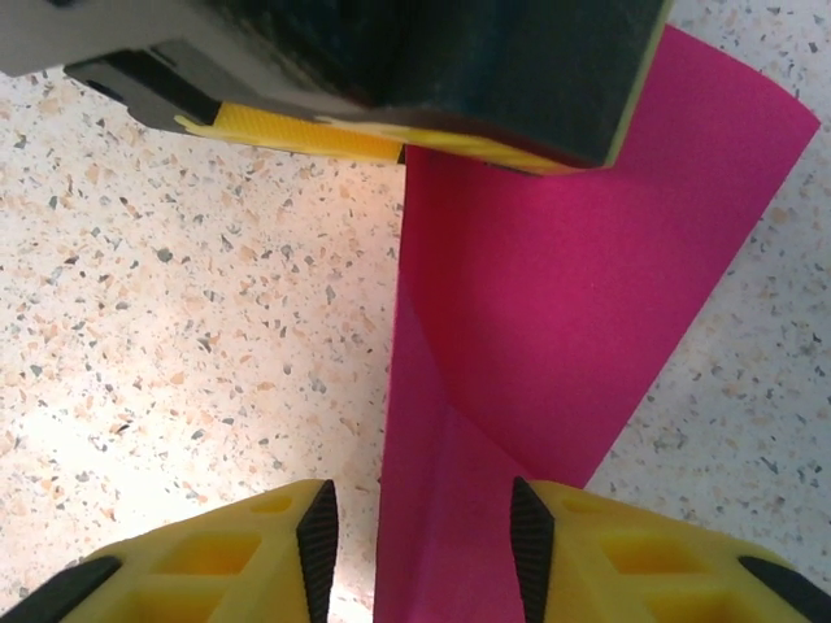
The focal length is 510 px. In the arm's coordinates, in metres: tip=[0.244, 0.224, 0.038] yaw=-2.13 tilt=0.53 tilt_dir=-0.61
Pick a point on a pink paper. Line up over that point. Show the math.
Pink paper: pixel (552, 291)
Where the gripper would land: (421, 473)
Offset right in the image ≈ 0.032 m
Offset up in the image ≈ 0.043 m
Image right, in the arm's axes = (cos(yaw), sin(yaw)) = (cos(-2.13), sin(-2.13)) = (-0.531, -0.848)
Image up, in the arm's axes = (-sin(yaw), cos(yaw)) = (0.848, -0.531)
Move = offset right × image right + offset up × image up = 0.032 × (-0.531, -0.848) + 0.043 × (0.848, -0.531) = (0.019, -0.050) m
Target = tip + move = (0.244, 0.224) + (0.019, -0.050) = (0.263, 0.174) m
Length of the move = √(0.019² + (-0.050)²) = 0.053 m
Lined up already (within 0.02 m)? 0.053 ≥ 0.02, so no
